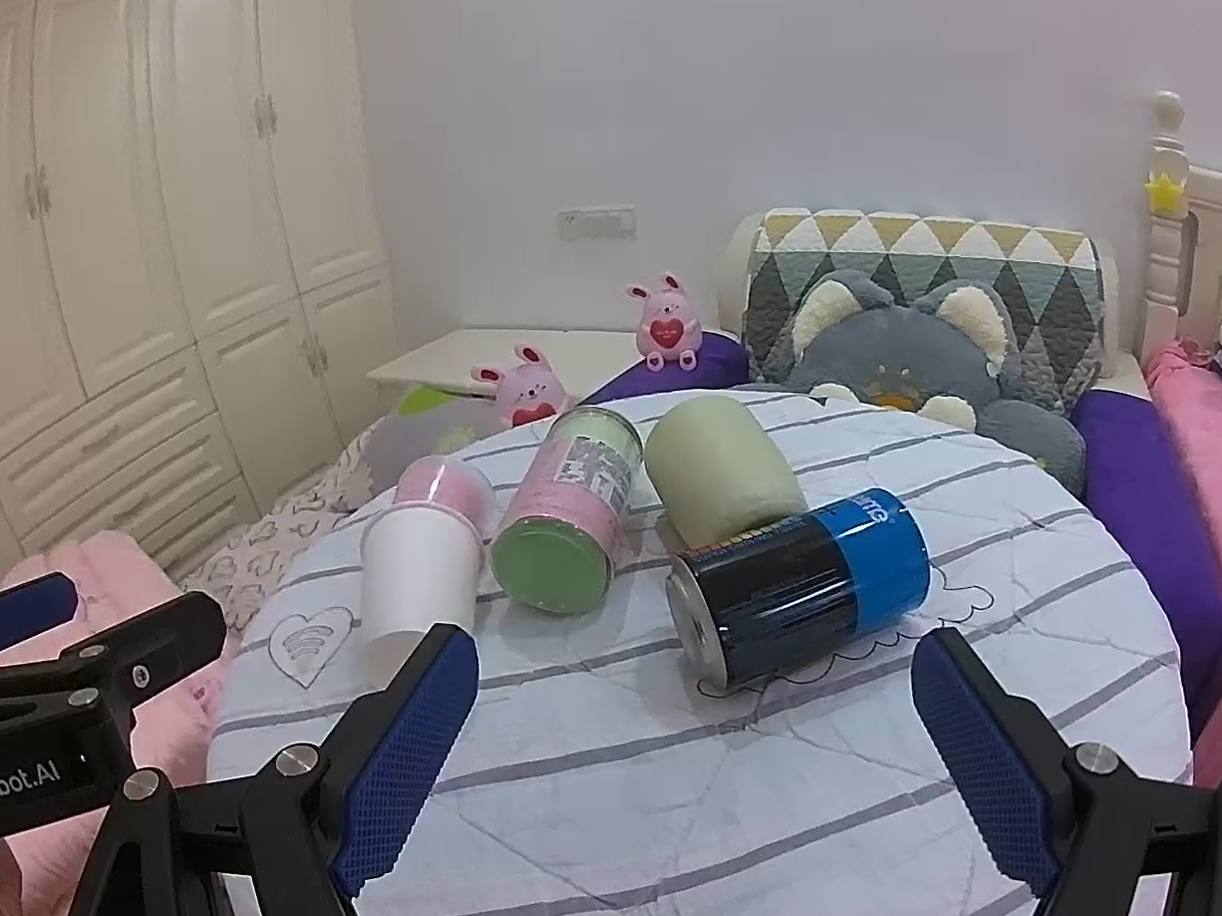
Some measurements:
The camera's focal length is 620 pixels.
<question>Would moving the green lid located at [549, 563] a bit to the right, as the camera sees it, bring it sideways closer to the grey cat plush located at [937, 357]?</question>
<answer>yes</answer>
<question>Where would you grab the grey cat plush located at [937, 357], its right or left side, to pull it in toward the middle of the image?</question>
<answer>left</answer>
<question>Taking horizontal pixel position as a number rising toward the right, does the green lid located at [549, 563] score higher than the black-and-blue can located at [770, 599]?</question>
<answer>no</answer>
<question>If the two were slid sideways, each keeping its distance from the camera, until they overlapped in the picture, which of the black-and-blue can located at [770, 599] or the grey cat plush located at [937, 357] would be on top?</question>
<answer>the black-and-blue can</answer>
